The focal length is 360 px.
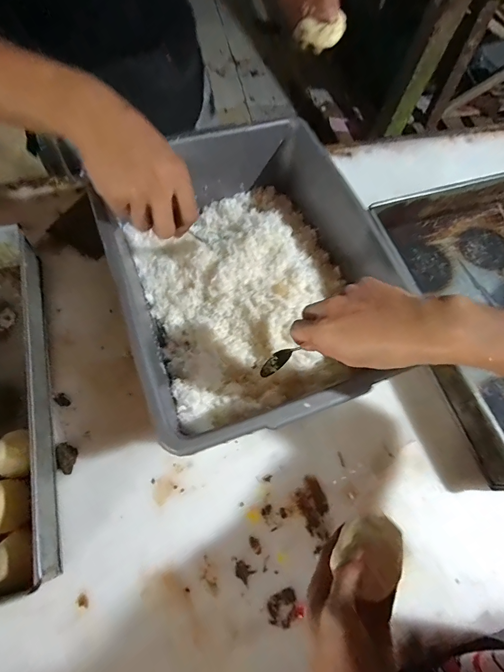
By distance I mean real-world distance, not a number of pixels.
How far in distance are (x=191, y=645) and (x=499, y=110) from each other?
2235 mm

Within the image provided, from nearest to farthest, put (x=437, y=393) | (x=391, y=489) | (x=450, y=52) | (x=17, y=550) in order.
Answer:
(x=17, y=550) < (x=391, y=489) < (x=437, y=393) < (x=450, y=52)

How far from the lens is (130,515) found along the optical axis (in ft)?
1.319

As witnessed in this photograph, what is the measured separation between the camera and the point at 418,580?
40.2cm

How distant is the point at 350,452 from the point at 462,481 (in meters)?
0.141

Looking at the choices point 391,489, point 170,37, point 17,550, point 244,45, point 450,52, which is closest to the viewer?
point 17,550

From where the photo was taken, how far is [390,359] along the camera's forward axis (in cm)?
28.3

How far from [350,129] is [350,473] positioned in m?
2.098

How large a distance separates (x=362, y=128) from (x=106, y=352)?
2.120 meters

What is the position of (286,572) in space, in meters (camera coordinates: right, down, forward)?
(0.037, 0.256, 0.392)

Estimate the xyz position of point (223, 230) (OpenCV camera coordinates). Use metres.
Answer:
(-0.042, -0.159, 0.543)

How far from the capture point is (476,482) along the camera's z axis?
0.444 metres

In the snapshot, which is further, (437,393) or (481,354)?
(437,393)

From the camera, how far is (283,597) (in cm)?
38.2

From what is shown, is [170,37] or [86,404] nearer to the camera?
[86,404]

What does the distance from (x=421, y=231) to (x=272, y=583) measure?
55.2cm

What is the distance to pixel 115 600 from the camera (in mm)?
369

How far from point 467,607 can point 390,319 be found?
349 millimetres

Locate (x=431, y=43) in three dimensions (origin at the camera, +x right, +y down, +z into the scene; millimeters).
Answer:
(596, -973, 1202)

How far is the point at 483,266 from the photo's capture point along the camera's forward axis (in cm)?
57.7

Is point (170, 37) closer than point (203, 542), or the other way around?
point (203, 542)

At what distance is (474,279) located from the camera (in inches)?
22.23

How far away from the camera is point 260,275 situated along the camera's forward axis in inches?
19.15
